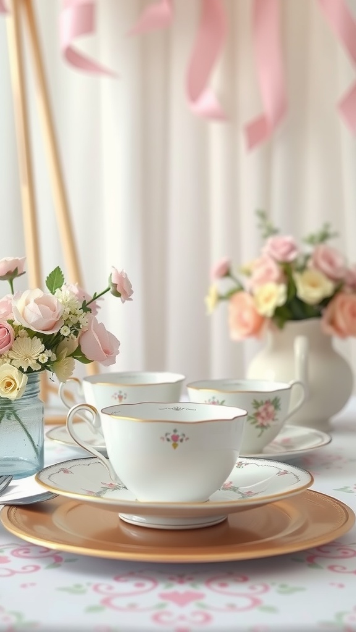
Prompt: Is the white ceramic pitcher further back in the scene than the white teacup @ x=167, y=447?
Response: Yep.

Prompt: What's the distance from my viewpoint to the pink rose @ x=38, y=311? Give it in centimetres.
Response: Approx. 83.0 cm.

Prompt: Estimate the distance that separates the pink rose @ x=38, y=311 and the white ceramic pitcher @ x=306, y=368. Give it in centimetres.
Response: Approx. 37.9 cm.

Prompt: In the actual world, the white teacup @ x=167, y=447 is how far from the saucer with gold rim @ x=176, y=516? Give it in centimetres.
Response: Approx. 4.4 cm.

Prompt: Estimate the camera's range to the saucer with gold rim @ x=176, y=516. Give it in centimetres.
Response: Approx. 70.8 cm.

